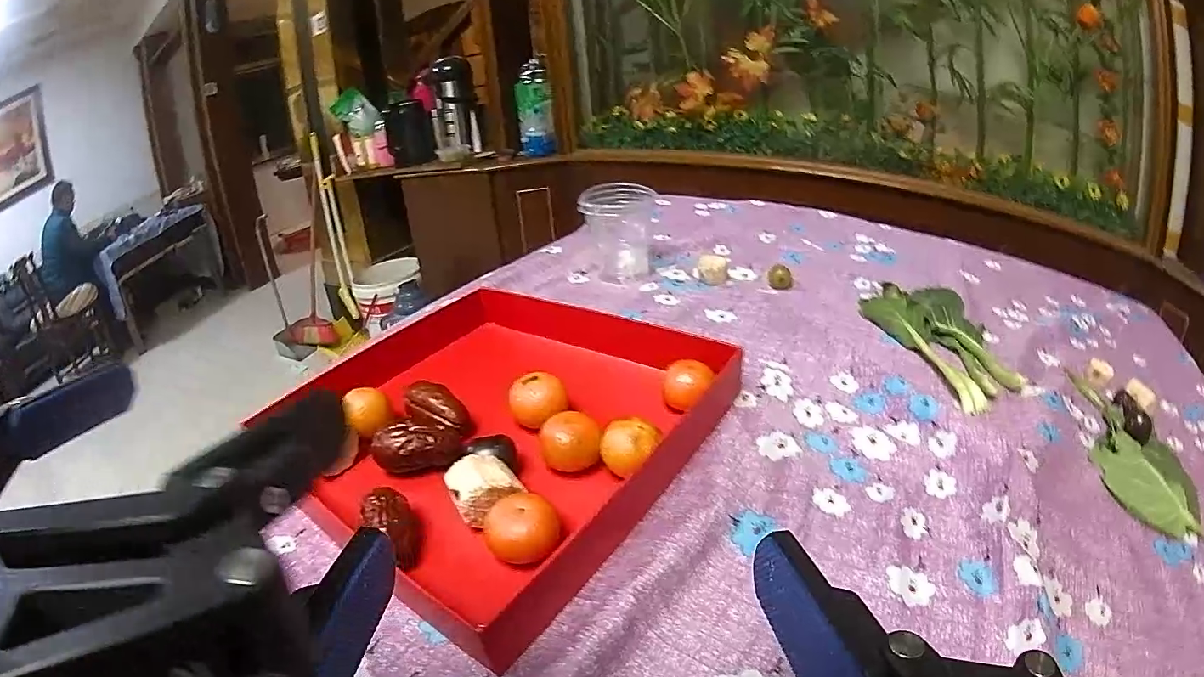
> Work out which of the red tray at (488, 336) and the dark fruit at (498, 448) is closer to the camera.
The dark fruit
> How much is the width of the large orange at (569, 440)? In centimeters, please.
3.2cm
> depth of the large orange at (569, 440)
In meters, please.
0.269m
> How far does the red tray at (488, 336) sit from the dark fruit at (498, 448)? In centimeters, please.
16.6cm
